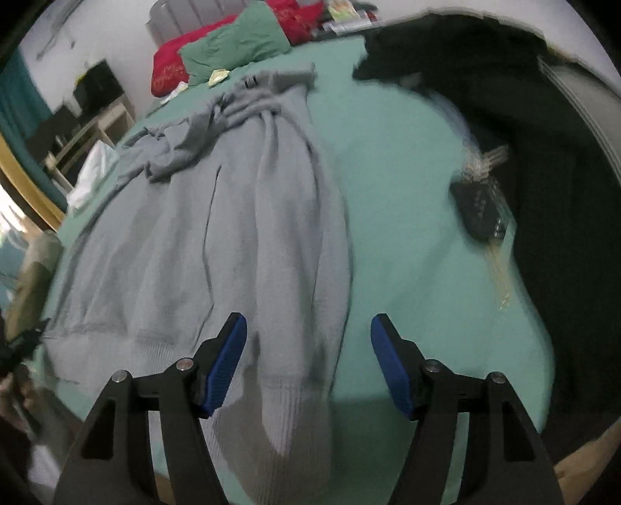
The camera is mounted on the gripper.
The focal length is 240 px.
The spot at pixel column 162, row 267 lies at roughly 196 mm from the camera.
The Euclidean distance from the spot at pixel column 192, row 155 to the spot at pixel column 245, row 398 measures 323 mm.
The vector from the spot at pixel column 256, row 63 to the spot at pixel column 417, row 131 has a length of 929 mm.
